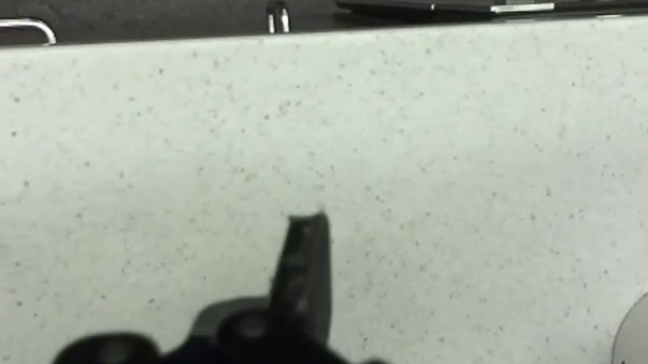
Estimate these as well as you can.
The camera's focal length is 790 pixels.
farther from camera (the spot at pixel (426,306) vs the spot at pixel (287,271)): the spot at pixel (426,306)
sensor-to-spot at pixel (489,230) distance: 379 millimeters
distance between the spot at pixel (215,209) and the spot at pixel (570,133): 172 millimeters
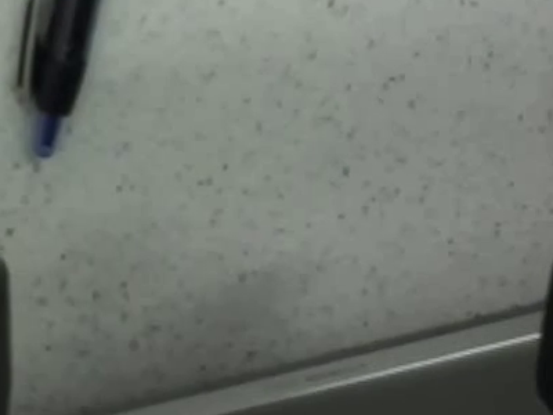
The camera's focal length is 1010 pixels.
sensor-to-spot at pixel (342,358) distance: 266 millimeters
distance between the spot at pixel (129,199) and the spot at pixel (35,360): 45 millimeters
